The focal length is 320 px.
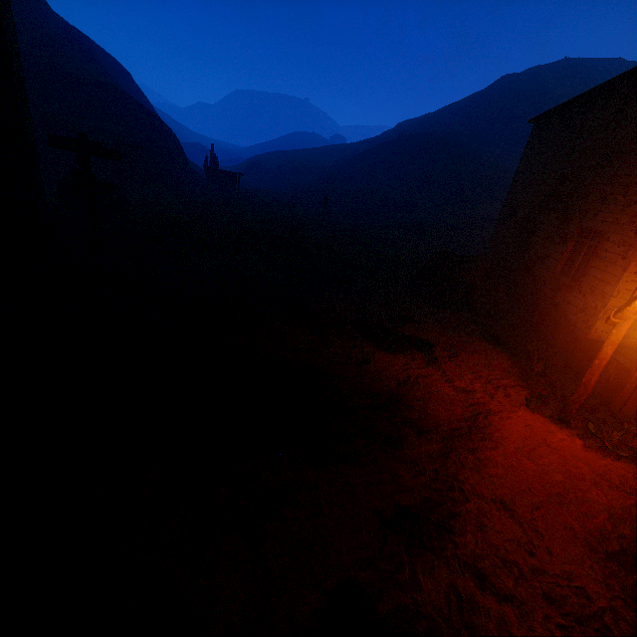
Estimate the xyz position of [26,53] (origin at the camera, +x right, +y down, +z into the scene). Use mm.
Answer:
(-21669, -19675, 23625)

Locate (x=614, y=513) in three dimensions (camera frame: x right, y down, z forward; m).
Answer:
(4.05, 2.66, 4.35)

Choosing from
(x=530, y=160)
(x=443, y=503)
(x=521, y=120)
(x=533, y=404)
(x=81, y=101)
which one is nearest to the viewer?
(x=443, y=503)

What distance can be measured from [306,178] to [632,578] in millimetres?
49626

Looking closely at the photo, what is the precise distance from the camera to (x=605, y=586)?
3449 mm

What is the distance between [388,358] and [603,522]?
4072 millimetres

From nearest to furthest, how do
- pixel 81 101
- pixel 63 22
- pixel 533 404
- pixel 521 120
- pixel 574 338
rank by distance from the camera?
1. pixel 533 404
2. pixel 574 338
3. pixel 81 101
4. pixel 63 22
5. pixel 521 120

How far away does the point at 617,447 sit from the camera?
534cm

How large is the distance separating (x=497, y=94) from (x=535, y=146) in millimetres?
44759

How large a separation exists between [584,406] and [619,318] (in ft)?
7.61

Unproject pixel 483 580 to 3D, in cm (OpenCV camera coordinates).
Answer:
(170, 271, 329)

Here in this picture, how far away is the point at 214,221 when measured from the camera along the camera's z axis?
17.3m

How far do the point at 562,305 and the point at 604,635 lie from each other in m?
7.97

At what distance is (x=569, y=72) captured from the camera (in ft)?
146

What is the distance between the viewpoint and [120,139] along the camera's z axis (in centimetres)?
2364

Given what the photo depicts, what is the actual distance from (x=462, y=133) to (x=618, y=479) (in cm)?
4494

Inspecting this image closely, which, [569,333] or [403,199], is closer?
[569,333]

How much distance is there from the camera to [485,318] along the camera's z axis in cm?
1072

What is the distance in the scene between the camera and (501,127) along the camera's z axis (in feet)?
140

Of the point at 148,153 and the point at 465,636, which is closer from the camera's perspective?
the point at 465,636

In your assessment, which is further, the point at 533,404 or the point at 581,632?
the point at 533,404

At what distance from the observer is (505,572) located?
339 cm

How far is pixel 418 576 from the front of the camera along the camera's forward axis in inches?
126
